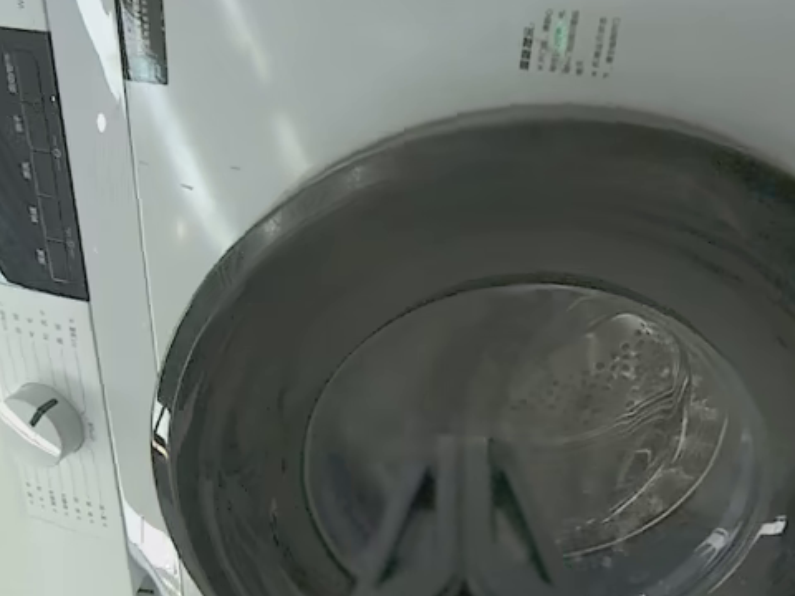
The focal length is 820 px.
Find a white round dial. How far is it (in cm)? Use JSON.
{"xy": [40, 418], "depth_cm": 53.5}
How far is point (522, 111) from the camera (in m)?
0.40
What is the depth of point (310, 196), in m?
0.40
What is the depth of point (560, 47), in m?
0.40
